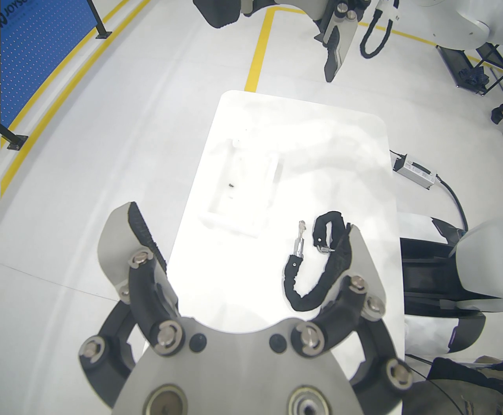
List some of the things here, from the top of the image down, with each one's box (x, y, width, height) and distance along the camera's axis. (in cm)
1. white plastic tray: [200, 140, 78, 97]; 51.8 cm
2. grey power adapter: [393, 154, 43, 35]; 127.2 cm

